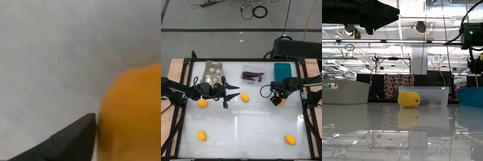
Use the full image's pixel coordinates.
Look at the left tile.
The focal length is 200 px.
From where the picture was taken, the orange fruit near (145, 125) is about 7.8 centimeters away.
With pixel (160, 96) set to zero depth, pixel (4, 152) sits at 8.3 centimeters.
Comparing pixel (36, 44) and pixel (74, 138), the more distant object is pixel (36, 44).
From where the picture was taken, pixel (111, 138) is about 9.0 centimeters away.
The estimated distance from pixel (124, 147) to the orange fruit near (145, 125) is 1.5 centimeters.
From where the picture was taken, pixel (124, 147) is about 8.5 centimeters away.
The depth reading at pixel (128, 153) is 8.5 centimeters.
